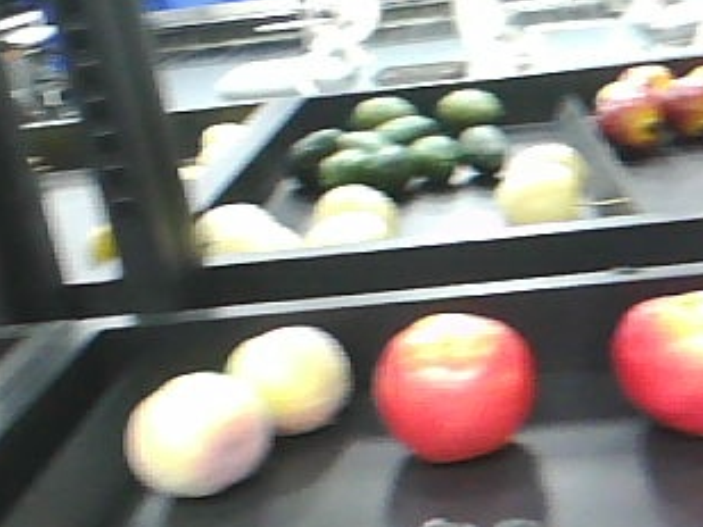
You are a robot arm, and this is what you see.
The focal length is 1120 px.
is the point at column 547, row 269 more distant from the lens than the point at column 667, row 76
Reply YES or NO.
NO
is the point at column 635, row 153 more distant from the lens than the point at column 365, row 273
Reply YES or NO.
YES
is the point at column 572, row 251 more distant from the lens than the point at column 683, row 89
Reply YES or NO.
NO
